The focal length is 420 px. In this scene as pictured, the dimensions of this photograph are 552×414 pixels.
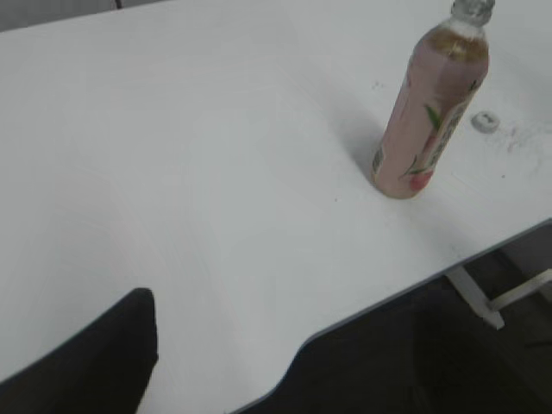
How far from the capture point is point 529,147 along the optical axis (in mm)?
473

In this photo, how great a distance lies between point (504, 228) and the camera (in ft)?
1.325

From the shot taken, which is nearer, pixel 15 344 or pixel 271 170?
pixel 15 344

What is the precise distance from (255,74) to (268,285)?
270 millimetres

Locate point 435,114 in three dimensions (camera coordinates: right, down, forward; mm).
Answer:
(126, -62, 338)

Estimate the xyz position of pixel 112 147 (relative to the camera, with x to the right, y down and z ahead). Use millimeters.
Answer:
(-163, -46, 425)

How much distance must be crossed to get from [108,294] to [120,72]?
276 mm

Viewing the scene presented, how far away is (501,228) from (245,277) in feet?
0.809

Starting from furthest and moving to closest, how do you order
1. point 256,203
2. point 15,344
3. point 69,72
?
point 69,72 → point 256,203 → point 15,344

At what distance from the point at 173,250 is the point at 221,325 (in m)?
0.078

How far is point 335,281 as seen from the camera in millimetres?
355

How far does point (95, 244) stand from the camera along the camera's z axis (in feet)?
1.180

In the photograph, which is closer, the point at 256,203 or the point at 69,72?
the point at 256,203

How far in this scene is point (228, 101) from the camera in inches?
18.71

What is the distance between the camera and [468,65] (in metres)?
0.307

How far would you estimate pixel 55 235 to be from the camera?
0.363 m

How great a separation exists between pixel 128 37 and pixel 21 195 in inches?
9.97

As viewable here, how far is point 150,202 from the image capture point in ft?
1.274

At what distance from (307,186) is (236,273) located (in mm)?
113

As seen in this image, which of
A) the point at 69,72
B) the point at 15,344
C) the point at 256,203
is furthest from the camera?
the point at 69,72

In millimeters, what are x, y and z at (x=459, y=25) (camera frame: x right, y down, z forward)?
(131, -119, 305)

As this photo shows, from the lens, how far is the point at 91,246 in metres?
0.358
